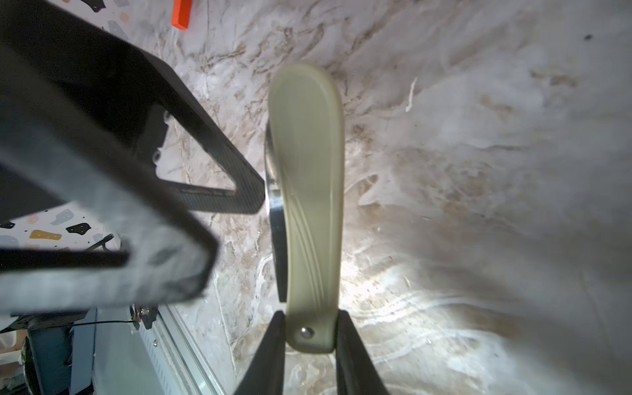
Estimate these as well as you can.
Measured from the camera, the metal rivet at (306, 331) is 0.086 m away.
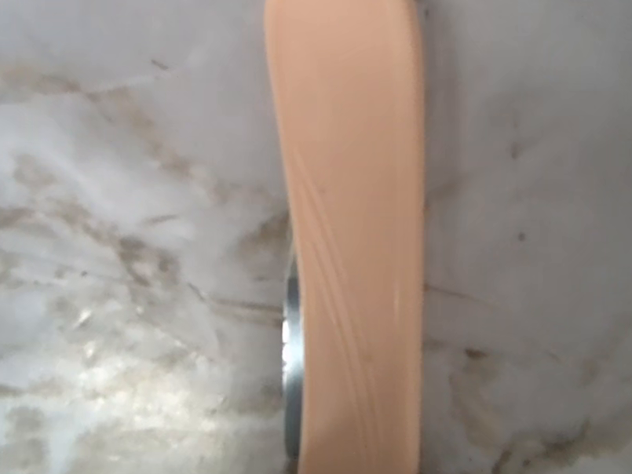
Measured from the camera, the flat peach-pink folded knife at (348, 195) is 0.079 m away.
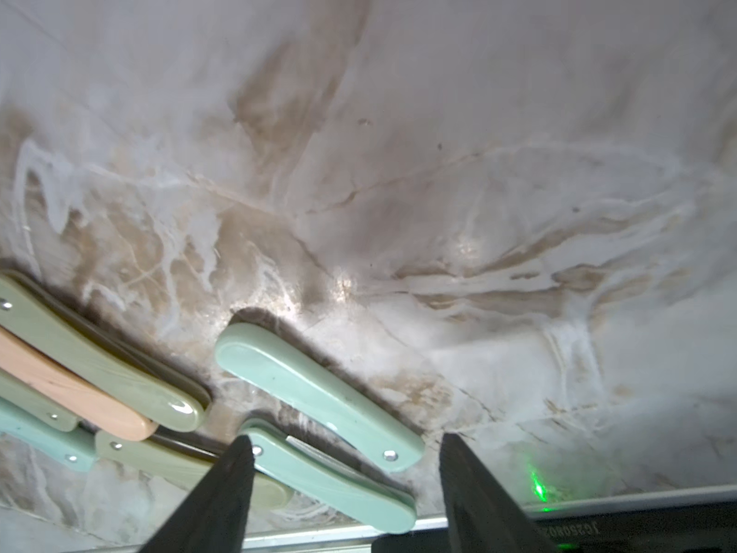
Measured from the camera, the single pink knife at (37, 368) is 0.125 m away.
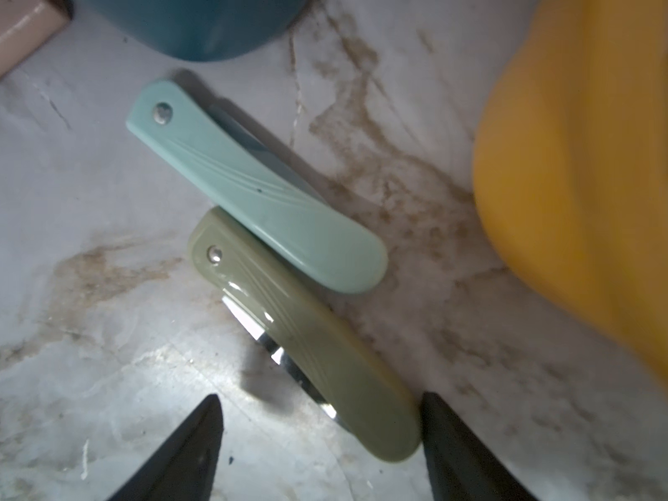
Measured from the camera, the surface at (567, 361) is 0.093 m away.
